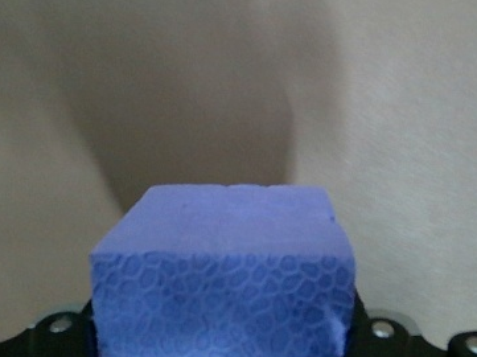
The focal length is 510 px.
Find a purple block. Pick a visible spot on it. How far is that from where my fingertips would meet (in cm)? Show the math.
Where the fingertips would meet: pixel (233, 297), depth ≈ 16.4 cm
Purple block: pixel (225, 283), depth ≈ 11.0 cm
Ahead = object depth - fingertip depth = 11.0 - 16.4 = -5.4 cm
Right of the fingertips ≈ 0.2 cm
Down from the fingertips ≈ -2.4 cm
Straight-line distance = √(ahead² + right² + down²) = √((-5.4)² + 0.2² + (-2.4)²) = 5.9 cm
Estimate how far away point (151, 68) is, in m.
0.189
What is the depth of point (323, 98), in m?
0.191
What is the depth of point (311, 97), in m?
0.191
